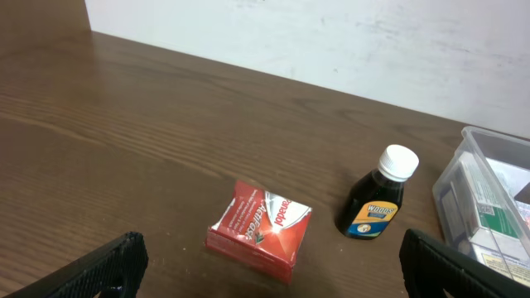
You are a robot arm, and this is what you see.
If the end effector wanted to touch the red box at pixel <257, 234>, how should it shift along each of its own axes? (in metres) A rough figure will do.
Left 0.01 metres; down 0.10 metres; forward 0.11 metres.
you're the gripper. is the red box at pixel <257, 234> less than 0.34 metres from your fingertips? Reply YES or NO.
YES.
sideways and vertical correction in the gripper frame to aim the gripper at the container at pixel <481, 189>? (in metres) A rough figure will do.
Right 0.24 metres; down 0.10 metres.
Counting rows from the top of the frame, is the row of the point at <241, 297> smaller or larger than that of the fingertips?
Larger.
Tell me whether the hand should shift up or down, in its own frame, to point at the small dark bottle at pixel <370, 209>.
Down.
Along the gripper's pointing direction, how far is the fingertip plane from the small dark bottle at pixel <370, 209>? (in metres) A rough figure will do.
0.14 metres.
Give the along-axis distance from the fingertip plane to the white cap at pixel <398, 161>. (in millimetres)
135 millimetres.
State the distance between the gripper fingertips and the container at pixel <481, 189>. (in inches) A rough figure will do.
12 inches.
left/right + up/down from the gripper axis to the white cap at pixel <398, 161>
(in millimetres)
Right 115 millimetres; down 40 millimetres.
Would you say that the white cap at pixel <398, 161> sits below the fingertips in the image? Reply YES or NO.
NO.
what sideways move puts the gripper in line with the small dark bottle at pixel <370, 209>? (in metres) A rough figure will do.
Right 0.10 metres.
